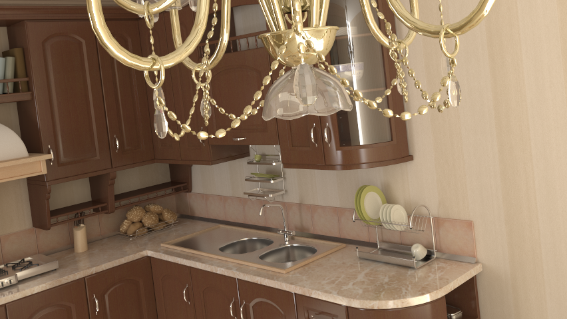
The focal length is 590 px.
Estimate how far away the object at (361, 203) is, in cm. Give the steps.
Edges: (362, 185), (363, 220)
True size ≈ 17.2 cm
Size in the image = √((363 − 362)² + (220 − 185)²) = 35 px
Distance = focal length × true size ÷ size in the image = 590 × 17.2 ÷ 35 = 289.9 cm
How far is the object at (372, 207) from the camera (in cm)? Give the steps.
Edges: (372, 185), (373, 223)
True size ≈ 18.3 cm
Size in the image = √((373 − 372)² + (223 − 185)²) = 38 px
Distance = focal length × true size ÷ size in the image = 590 × 18.3 ÷ 38 = 284.1 cm
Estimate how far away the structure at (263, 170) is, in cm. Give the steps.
Edges: (264, 146), (264, 199)
True size ≈ 31.7 cm
Size in the image = 199 − 146 = 53 px
Distance = focal length × true size ÷ size in the image = 590 × 31.7 ÷ 53 = 352.9 cm
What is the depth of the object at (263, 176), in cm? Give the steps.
Edges: (250, 174), (278, 176)
True size ≈ 16.6 cm
Size in the image = √((278 − 250)² + (176 − 174)²) = 28 px
Distance = focal length × true size ÷ size in the image = 590 × 16.6 ÷ 28 = 349.8 cm
